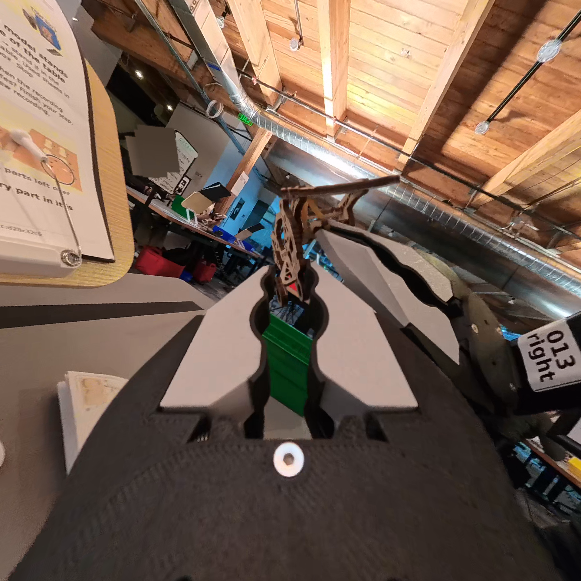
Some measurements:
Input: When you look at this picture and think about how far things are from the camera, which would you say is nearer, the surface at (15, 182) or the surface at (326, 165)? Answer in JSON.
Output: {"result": "surface at (15, 182)"}
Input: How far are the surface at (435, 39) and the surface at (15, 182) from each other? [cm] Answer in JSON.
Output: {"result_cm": 354.4}
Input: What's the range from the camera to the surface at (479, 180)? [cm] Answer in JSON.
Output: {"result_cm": 360.9}
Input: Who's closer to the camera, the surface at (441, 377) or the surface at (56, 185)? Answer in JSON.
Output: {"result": "surface at (441, 377)"}
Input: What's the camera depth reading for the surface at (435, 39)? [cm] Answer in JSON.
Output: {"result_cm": 232.5}
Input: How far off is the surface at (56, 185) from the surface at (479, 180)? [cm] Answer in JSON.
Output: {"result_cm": 479.5}
